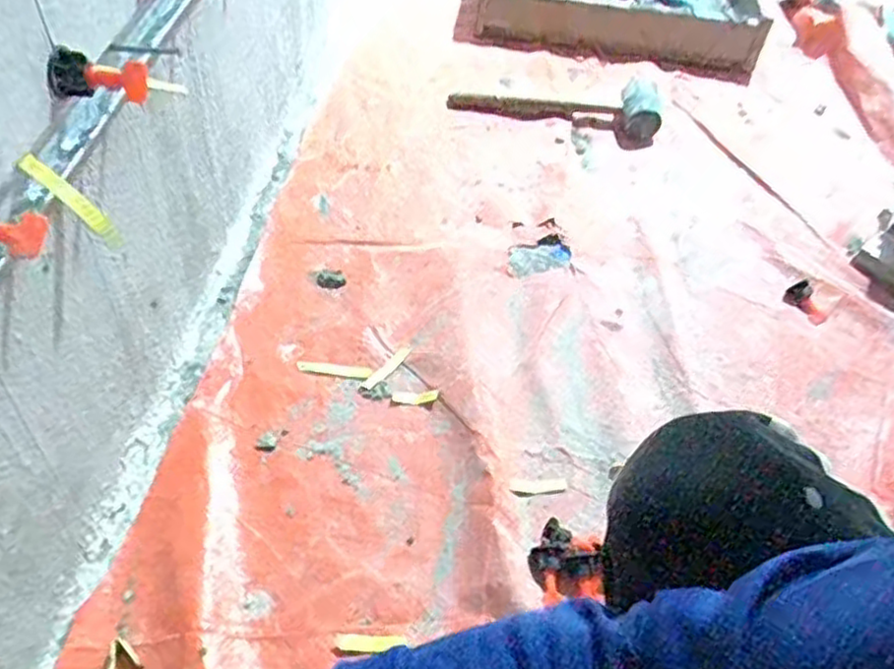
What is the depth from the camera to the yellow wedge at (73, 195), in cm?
46.7
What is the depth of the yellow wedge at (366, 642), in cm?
64.0
